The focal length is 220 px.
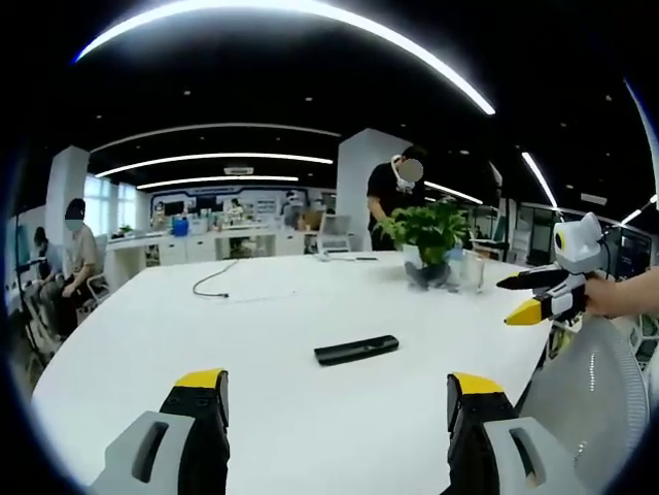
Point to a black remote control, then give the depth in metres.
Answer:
(356, 349), 0.343 metres

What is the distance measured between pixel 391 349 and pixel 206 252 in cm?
256.9

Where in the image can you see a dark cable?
(195, 289)

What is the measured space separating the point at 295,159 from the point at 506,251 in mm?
5167

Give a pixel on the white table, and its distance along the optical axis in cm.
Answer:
[278, 309], 50.9 cm

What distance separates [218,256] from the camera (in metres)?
2.636

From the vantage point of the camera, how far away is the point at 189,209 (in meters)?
4.452

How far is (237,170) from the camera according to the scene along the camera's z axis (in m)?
5.012

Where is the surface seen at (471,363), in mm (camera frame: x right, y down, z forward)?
(223, 164, 306)

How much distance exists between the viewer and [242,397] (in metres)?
0.229

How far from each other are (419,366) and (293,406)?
205 mm

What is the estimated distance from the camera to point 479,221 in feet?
17.740

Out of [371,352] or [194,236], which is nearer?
[371,352]

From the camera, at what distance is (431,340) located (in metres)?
0.390

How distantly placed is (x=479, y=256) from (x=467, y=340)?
416 mm

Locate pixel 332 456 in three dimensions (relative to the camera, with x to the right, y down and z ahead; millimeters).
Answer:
(-11, 190, 161)

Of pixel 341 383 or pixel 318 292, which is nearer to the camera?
pixel 341 383

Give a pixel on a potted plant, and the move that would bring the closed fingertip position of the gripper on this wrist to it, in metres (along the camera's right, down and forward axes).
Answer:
(430, 237), offset (0.319, -0.161, 0.609)

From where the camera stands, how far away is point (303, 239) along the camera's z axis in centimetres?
288.1

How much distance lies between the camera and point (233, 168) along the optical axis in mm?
4944

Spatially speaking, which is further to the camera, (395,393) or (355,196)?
(355,196)
